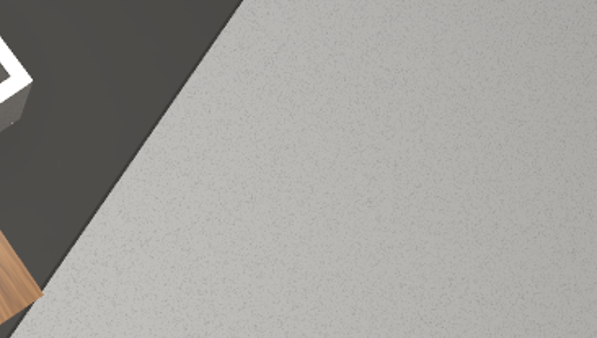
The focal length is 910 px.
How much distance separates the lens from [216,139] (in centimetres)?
145.0

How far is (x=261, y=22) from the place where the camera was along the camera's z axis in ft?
4.99

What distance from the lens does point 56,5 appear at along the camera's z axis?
17.73 inches

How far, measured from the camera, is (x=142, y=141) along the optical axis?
0.45 m
